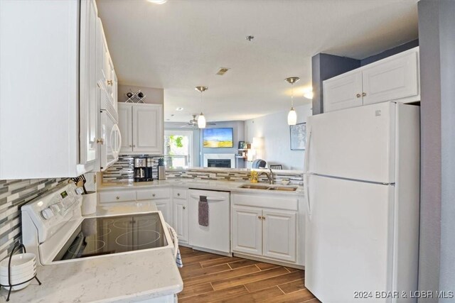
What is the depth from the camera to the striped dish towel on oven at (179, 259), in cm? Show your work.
Opposite edges: (177, 249), (181, 267)
Real size across the view: about 10.1 cm
Size in pixels = sqrt((181 - 177)^2 + (267 - 249)^2) = 18 px
Focal length: about 250 px
Distance from the camera = focal length * real size / size in pixels = 250 * 10.1 / 18 = 140.3 cm
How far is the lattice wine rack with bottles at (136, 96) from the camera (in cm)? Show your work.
Opposite edges: (125, 96), (145, 96)
Real size across the view: about 30.5 cm
Size in pixels = 145 - 125 = 20 px
Distance from the camera = focal length * real size / size in pixels = 250 * 30.5 / 20 = 381.2 cm
